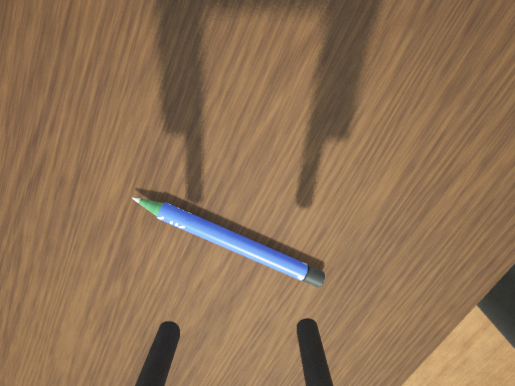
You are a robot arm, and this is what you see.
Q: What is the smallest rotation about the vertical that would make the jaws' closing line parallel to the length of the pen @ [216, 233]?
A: about 26 degrees
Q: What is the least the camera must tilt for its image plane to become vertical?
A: about 69 degrees
